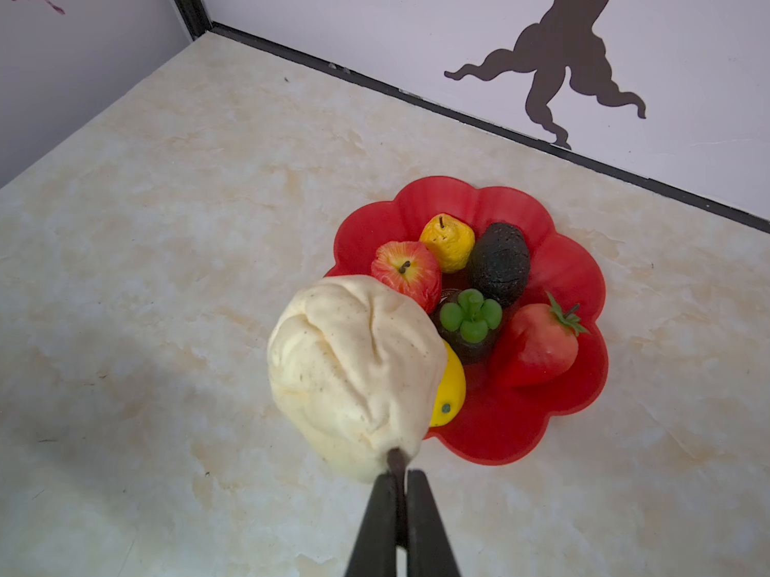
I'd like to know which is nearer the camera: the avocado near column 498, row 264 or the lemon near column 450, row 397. Looks like the lemon.
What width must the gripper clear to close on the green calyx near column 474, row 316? About 0.043 m across.
